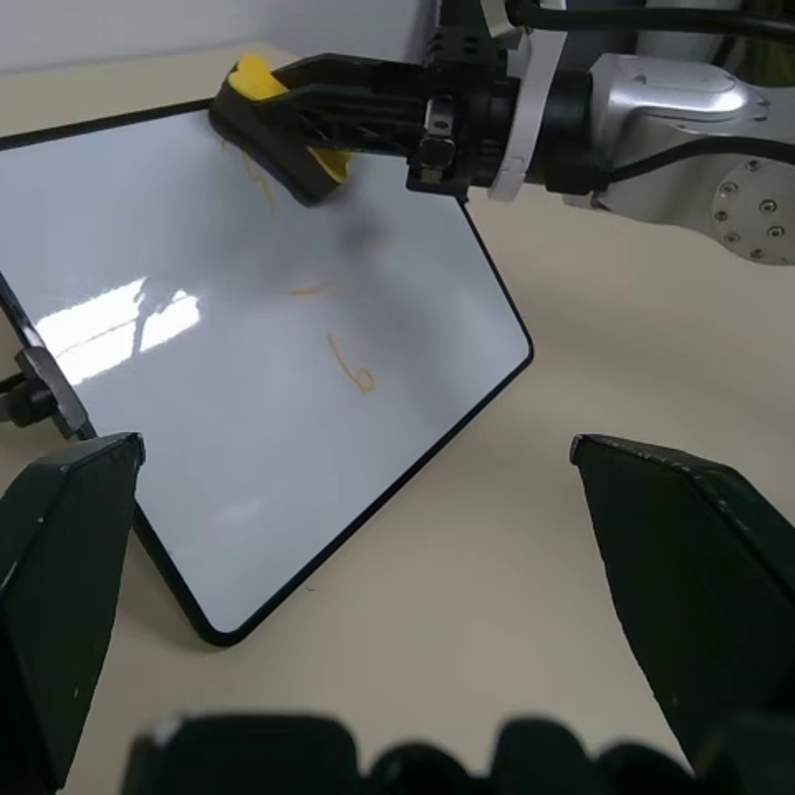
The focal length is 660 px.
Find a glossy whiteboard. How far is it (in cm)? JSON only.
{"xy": [292, 351], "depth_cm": 28.6}
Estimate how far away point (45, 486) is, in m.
0.073
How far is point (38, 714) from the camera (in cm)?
6.4
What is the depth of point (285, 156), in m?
0.287
